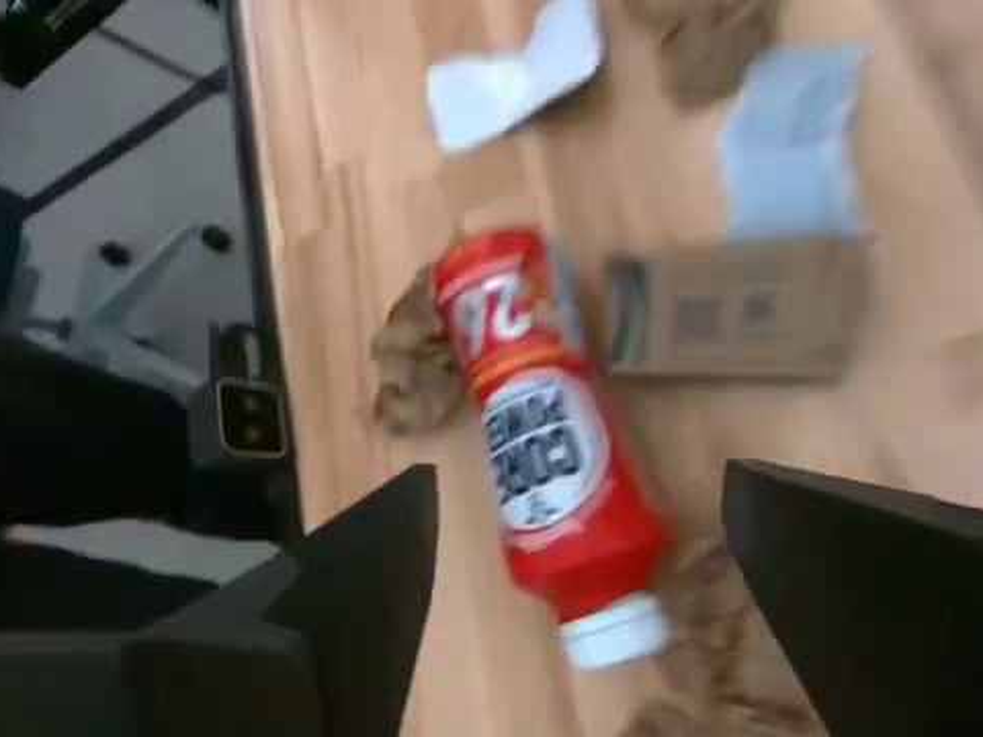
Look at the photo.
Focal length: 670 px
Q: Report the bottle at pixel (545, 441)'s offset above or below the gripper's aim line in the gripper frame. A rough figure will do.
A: It's 6 centimeters down.
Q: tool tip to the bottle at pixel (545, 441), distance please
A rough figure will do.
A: 14 centimeters away.
